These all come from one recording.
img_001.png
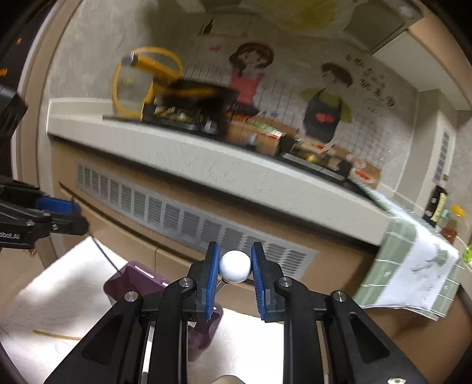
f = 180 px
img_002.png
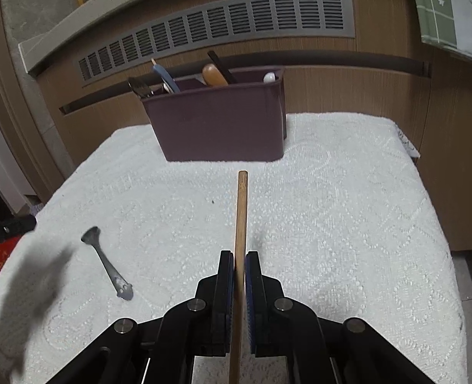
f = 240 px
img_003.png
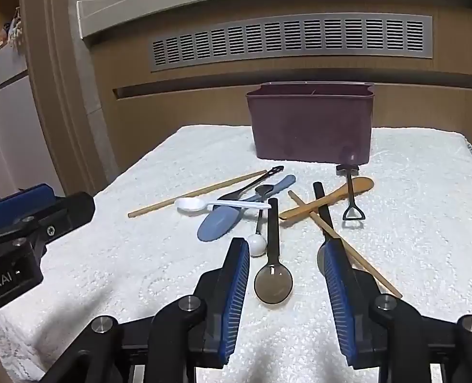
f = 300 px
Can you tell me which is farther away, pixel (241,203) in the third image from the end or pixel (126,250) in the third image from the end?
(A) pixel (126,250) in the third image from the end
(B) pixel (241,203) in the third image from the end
A

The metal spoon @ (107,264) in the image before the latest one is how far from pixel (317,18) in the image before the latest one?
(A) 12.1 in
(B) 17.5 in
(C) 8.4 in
B

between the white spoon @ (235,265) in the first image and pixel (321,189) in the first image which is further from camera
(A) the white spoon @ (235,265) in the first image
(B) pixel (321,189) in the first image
B

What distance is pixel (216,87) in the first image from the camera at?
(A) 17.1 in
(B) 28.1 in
A

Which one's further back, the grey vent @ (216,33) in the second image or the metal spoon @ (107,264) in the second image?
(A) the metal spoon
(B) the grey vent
B

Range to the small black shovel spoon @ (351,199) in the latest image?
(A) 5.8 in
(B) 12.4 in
B

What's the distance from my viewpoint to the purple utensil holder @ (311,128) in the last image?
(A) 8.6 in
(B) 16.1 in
B

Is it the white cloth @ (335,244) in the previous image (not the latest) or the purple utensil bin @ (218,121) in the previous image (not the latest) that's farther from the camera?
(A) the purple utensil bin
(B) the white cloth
A

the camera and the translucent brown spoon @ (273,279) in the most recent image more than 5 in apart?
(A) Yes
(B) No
A

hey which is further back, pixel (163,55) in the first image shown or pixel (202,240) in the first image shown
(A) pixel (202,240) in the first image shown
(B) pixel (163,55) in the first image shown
B

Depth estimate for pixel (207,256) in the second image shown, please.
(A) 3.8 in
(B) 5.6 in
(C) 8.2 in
C

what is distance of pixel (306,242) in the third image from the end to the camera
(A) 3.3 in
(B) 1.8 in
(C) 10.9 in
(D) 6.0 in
C

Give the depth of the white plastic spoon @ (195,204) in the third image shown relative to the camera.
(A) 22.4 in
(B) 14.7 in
B

